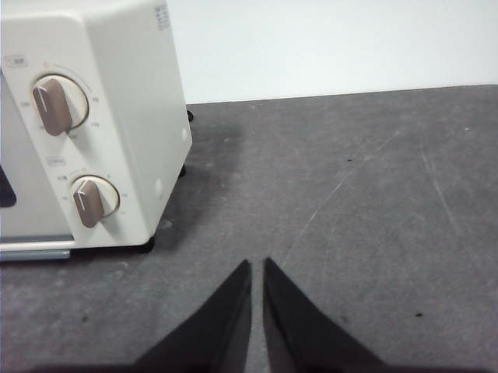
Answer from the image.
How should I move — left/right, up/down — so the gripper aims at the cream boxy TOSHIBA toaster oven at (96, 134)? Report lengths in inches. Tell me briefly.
About 4.4 in to the left and 0.7 in up.
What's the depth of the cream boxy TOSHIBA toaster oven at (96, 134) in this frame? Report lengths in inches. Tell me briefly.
Roughly 9.6 in.
